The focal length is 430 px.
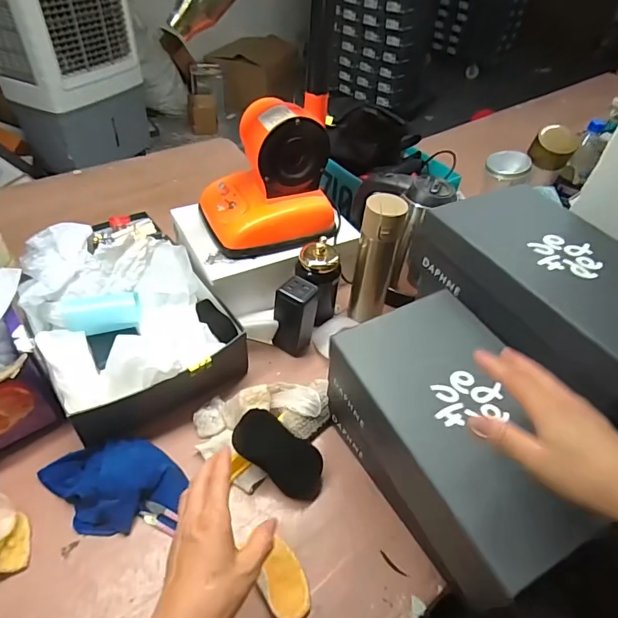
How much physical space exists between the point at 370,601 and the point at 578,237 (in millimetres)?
496

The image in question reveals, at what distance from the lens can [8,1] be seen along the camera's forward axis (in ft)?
5.552

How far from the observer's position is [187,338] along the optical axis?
2.164ft

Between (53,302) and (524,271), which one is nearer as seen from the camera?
(524,271)

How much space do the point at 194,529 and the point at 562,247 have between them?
49.8 cm

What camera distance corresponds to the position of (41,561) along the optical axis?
0.500 metres

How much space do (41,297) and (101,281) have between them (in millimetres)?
88

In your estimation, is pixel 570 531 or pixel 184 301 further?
pixel 184 301

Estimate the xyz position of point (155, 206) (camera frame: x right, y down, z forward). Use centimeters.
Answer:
(-35.7, -23.9, 100.3)

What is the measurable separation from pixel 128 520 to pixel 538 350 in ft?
1.720

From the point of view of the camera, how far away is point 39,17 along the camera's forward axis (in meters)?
1.750

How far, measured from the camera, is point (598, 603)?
0.718 m

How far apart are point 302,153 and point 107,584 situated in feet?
2.090

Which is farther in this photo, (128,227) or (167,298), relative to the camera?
(128,227)

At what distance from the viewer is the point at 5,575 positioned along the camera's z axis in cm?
48.3

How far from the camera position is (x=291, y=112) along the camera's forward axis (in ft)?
2.157

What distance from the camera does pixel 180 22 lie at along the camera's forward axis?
0.533 meters

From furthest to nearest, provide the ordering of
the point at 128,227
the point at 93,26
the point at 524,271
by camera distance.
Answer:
the point at 93,26 > the point at 128,227 > the point at 524,271

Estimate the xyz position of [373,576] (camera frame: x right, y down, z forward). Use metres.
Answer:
(0.077, 0.317, 0.511)

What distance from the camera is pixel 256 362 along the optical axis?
0.718 meters

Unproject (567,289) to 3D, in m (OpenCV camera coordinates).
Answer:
(0.280, -0.021, 0.467)

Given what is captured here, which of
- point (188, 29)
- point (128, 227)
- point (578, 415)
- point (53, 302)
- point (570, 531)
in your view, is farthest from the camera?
point (128, 227)

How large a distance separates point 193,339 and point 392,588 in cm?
41.8
